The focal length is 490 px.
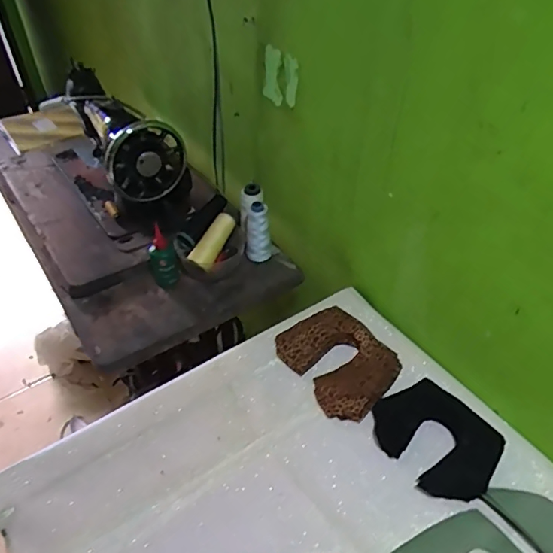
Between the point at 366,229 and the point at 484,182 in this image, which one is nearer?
the point at 484,182

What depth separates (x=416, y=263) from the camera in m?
0.69

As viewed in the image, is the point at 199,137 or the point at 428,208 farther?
the point at 199,137

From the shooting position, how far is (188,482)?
599mm

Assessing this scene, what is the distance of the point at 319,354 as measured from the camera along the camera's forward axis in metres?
0.73

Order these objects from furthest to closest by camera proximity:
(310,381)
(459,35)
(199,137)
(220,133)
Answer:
(199,137) > (220,133) > (310,381) > (459,35)

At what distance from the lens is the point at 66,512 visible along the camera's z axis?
1.867ft

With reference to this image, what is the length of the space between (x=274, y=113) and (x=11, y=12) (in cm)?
177.4

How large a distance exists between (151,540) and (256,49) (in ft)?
2.42

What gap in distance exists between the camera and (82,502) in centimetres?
57.7

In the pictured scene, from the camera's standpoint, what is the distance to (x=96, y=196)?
1002 mm

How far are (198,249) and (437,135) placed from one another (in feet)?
1.41

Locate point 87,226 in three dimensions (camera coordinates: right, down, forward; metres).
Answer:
(-0.364, -0.093, 0.947)

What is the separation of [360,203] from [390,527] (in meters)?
0.45

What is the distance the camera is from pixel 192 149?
1.19 metres

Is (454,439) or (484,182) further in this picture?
(454,439)

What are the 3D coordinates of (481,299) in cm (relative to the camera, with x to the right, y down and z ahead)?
(26.1, 3.1, 62.4)

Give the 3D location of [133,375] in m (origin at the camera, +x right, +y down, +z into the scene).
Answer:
(-0.324, 0.225, 1.088)

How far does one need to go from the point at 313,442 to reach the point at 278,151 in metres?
0.51

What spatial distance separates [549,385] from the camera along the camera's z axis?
58.3 centimetres

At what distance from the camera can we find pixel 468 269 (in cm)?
62.2

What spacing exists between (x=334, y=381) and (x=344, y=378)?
0.02 meters

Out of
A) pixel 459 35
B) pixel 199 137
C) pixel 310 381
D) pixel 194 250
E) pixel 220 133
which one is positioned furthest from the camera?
pixel 199 137
